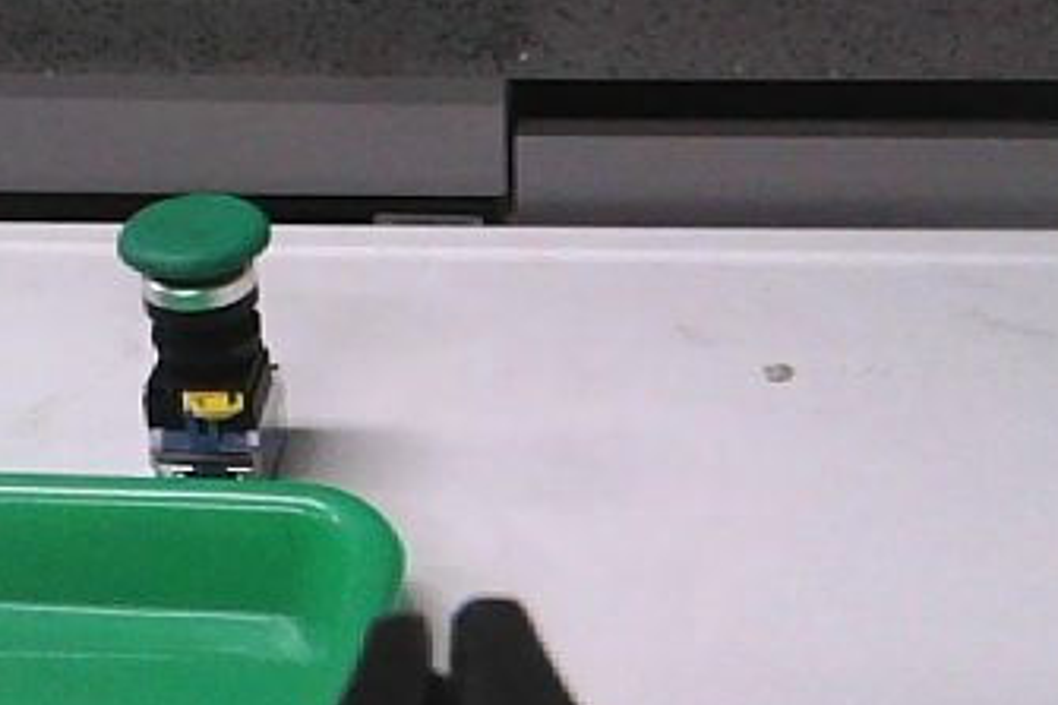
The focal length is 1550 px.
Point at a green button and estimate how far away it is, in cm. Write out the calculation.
Pixel: (184, 241)
Opposite edges: (121, 238), (266, 238)
Size in pixels = 266 − 121 = 145 px
Physical size ≈ 3.6 cm
Distance = focal length × physical size ÷ size in pixels = 1550 × 3.6 ÷ 145 = 38.5 cm
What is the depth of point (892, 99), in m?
0.527
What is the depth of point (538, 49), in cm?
50.8
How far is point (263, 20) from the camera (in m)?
0.514
